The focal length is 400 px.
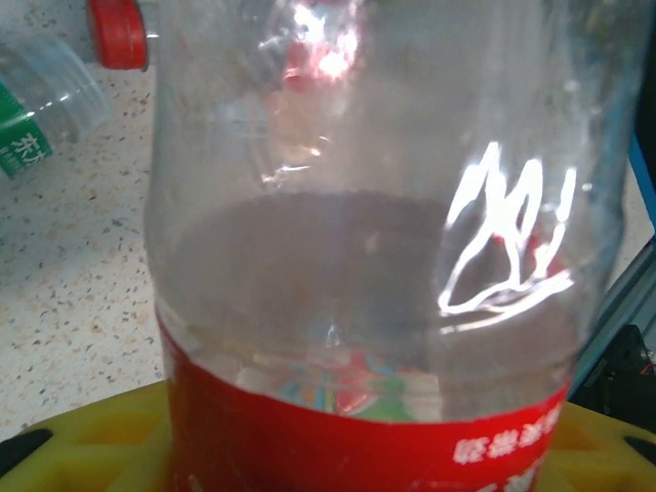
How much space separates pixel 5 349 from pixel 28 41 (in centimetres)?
12.6

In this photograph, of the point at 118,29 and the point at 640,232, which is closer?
the point at 118,29

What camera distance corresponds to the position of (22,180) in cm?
17.9

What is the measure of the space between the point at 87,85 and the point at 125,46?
0.028 m

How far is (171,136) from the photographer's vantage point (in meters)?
0.212

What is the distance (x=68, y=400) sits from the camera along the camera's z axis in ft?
0.583

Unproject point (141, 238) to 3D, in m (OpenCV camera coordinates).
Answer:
(-0.095, -0.004, 0.202)

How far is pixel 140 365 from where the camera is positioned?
7.65 inches

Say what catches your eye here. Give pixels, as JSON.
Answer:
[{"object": "bottle", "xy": [359, 257]}]

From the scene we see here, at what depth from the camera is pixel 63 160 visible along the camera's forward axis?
0.619 ft

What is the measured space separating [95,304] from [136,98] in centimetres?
10.8

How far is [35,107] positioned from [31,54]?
2.1 cm

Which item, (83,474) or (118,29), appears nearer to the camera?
(83,474)

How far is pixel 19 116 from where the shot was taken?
14.4cm

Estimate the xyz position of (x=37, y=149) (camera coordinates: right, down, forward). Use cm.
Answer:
(-11.3, -3.7, 15.3)

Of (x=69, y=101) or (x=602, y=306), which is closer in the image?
(x=69, y=101)

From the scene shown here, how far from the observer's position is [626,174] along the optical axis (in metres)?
0.502

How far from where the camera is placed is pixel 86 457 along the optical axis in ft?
0.188
